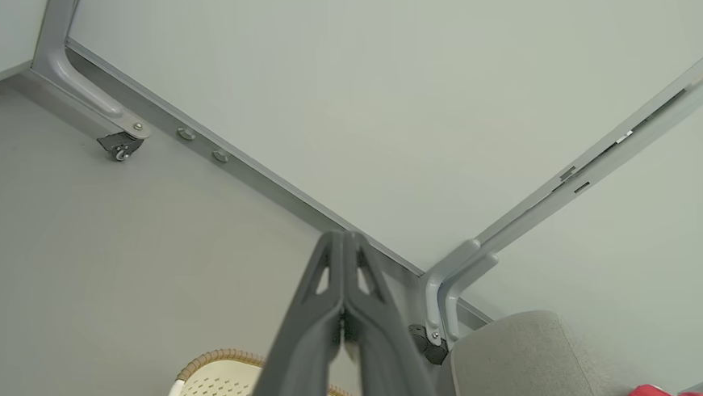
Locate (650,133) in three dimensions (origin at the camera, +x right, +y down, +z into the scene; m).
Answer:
(0.588, -0.126, 0.802)

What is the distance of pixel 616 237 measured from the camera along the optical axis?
93.0cm

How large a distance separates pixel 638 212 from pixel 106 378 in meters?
1.054

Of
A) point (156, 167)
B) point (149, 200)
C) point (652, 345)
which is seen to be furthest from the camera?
point (652, 345)

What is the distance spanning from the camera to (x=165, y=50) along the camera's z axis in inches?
28.67

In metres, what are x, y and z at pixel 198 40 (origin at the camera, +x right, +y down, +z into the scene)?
(-0.278, -0.286, 0.720)

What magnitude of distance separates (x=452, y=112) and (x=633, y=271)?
2.091ft

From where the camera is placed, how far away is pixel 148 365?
1.664 ft

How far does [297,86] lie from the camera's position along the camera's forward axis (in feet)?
2.506

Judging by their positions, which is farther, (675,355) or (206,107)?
(675,355)

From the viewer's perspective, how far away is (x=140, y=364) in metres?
0.501

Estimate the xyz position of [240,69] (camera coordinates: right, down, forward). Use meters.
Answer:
(-0.207, -0.241, 0.747)

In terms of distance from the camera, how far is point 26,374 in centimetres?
41.1

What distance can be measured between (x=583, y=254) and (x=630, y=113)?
34.7cm

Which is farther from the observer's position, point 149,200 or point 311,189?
point 311,189

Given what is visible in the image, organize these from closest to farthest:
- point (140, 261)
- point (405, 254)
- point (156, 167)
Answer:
point (140, 261), point (156, 167), point (405, 254)

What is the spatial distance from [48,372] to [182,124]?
0.579 metres

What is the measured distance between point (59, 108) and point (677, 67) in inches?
43.97

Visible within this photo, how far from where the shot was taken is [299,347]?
0.070 metres

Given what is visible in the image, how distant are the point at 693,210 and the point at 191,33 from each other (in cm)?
110.1

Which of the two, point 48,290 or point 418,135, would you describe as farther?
point 418,135

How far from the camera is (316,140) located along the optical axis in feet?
2.702

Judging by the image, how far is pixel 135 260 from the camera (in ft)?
1.962
